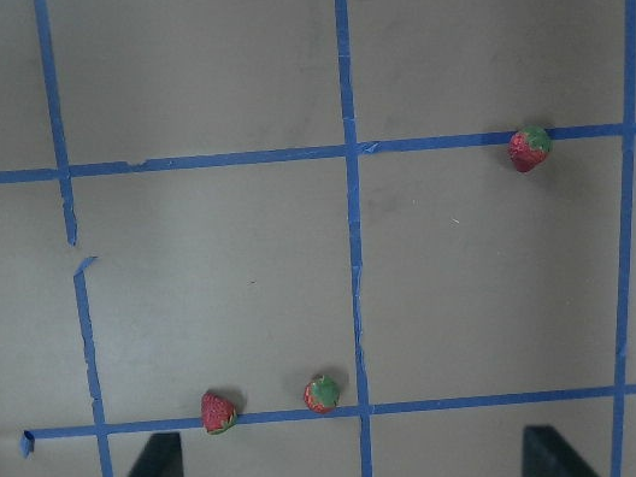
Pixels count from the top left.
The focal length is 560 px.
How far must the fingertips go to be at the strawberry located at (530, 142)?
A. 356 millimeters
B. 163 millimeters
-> A. 356 millimeters
